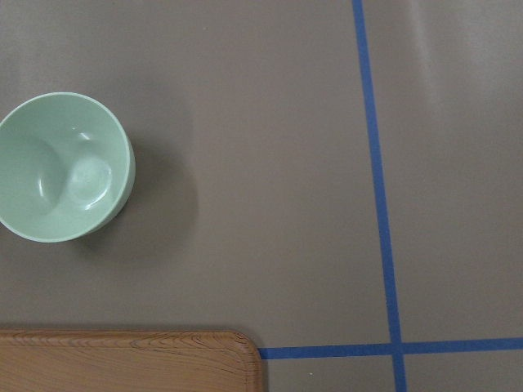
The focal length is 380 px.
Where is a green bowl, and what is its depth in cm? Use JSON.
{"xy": [68, 157], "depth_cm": 37.9}
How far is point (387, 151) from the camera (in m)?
0.368
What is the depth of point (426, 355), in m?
0.338
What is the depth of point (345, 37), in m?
0.389
